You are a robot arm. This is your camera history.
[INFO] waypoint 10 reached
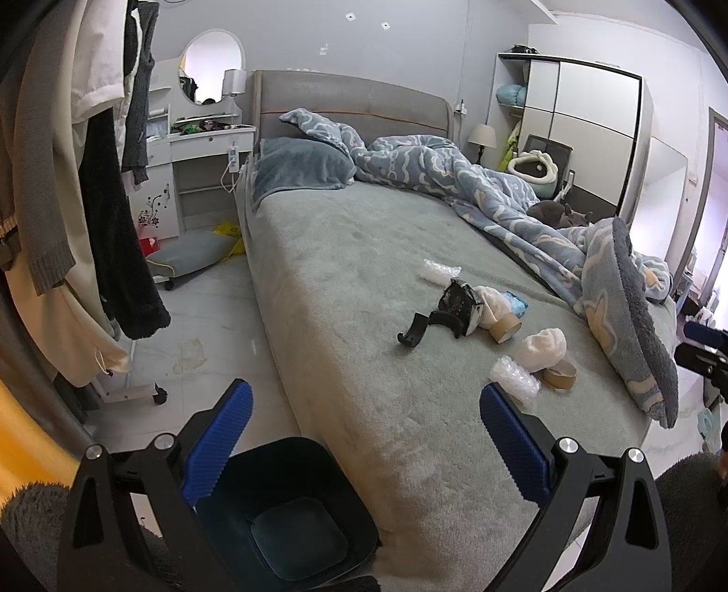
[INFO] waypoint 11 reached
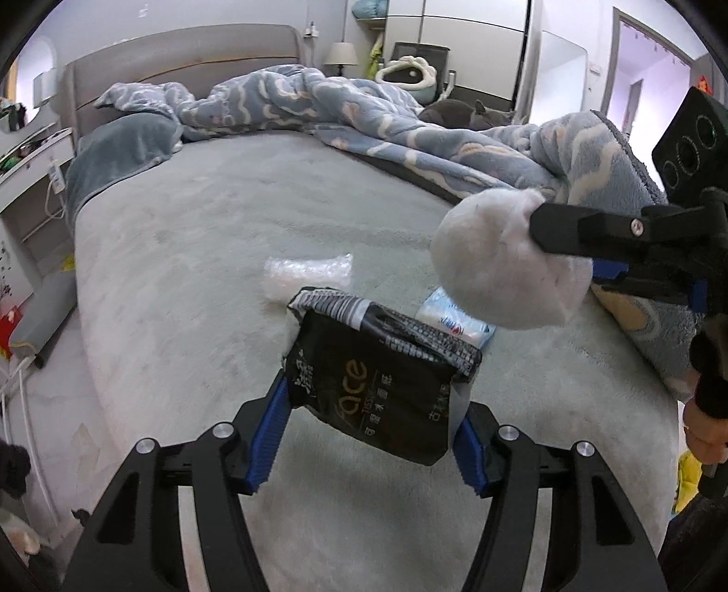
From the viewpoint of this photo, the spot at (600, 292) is 23.5 cm away.
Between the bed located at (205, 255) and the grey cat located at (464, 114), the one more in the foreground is the bed.
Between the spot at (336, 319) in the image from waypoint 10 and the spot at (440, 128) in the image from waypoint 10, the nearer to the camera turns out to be the spot at (336, 319) in the image from waypoint 10.
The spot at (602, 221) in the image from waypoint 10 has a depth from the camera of 41.1 cm.
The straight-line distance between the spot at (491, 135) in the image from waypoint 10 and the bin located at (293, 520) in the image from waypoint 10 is 284.1 cm.
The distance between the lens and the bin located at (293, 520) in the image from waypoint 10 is 44.9 cm.
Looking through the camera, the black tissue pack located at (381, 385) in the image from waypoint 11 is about 8.7 cm away.
